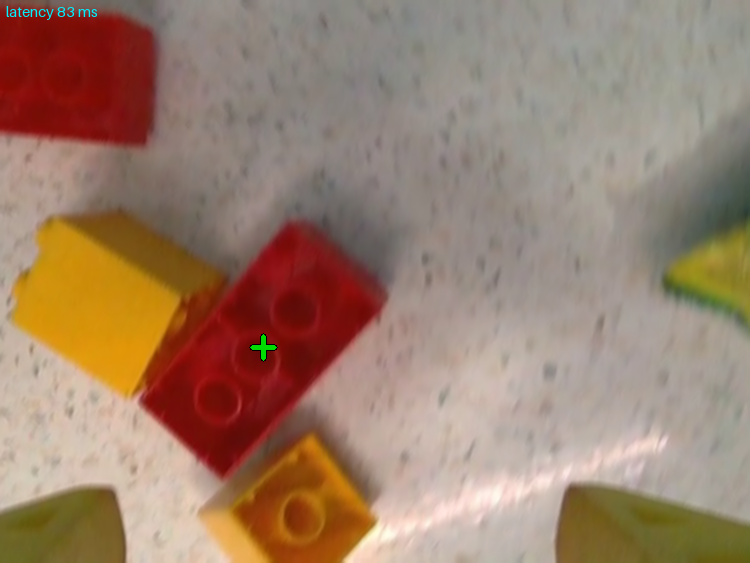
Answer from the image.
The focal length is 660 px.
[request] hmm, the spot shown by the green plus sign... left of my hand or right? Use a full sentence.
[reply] In this image, the spot shown by the green plus sign sits on the gripper's left.
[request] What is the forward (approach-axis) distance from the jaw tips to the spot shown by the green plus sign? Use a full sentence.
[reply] In the gripper's forward direction, the gap from the tips to the spot shown by the green plus sign measures 0.075 metres.
